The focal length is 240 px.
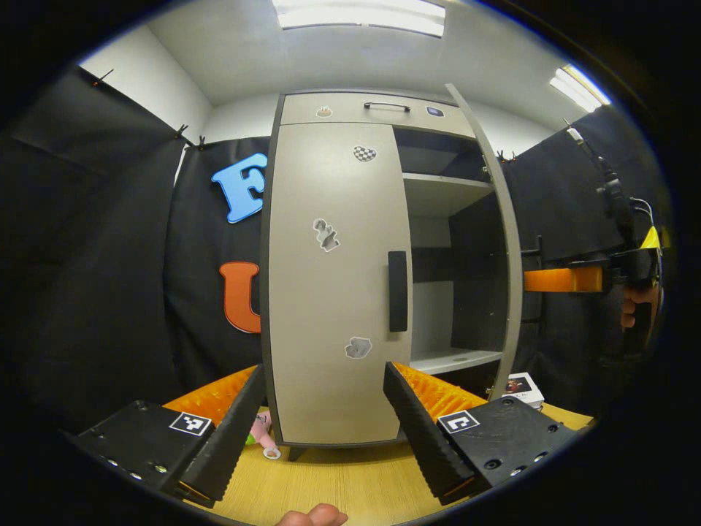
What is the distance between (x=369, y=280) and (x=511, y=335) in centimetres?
33.1

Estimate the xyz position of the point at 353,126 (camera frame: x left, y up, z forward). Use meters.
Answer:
(-0.013, 0.316, 0.403)

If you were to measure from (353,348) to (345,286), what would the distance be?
116 millimetres

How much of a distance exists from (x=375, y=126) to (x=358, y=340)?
46.9 cm

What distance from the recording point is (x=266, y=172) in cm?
37.6

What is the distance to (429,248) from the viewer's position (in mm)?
622

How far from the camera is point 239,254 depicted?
0.693 metres

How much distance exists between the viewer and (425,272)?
621mm

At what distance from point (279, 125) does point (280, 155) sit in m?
0.103

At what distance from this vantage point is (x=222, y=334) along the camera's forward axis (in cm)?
64.6

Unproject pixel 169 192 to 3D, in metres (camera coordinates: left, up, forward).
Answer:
(0.659, 0.305, 0.635)

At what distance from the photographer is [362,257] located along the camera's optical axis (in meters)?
0.368

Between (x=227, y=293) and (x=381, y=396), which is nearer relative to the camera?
(x=381, y=396)

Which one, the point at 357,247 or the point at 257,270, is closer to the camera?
the point at 357,247

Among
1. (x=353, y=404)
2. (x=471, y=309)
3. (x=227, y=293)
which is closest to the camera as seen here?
(x=353, y=404)

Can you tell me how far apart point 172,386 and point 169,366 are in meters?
0.086

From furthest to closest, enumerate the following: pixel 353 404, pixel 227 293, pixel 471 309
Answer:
1. pixel 227 293
2. pixel 471 309
3. pixel 353 404

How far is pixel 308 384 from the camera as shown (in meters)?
0.346

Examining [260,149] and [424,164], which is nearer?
[424,164]

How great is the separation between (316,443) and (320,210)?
1.723ft

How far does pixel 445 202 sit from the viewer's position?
51.4 cm

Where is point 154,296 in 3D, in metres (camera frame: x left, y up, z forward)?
(0.622, -0.122, 0.544)

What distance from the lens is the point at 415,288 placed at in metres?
0.615
